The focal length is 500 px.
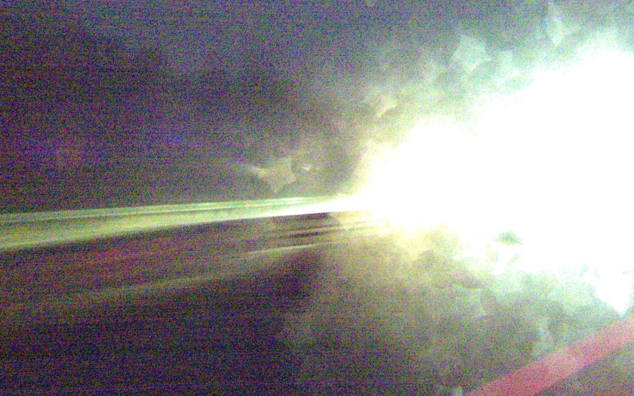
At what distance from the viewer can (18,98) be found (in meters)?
23.8

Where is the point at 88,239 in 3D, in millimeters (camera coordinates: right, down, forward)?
(-3354, 577, 7839)

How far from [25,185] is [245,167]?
46.1 feet

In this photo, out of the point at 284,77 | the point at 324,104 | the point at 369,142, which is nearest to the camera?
the point at 284,77

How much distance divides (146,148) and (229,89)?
20.8 ft

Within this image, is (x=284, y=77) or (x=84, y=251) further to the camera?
(x=284, y=77)

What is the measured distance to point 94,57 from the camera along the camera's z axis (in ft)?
83.5

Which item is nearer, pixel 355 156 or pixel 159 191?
pixel 159 191

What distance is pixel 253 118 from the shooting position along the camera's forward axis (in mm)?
32920

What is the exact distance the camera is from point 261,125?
118 feet

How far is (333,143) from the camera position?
38.6 meters

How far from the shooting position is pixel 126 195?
26.5m

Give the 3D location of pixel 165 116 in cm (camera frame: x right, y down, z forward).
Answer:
(-913, -482, 3122)

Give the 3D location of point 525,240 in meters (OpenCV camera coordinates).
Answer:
(3.78, 0.75, 8.71)

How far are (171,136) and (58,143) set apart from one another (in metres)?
5.77

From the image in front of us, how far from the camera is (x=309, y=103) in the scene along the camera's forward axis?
125ft

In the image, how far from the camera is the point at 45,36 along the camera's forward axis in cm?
2426

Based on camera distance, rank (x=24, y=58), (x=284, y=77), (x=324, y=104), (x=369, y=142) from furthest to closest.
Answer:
1. (x=369, y=142)
2. (x=324, y=104)
3. (x=284, y=77)
4. (x=24, y=58)

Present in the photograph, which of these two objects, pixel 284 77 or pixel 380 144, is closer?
pixel 284 77

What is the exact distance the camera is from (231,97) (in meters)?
33.4

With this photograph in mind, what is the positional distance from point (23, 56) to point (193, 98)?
375 inches

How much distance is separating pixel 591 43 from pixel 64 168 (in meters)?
27.2

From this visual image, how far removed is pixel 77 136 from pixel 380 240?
812 inches
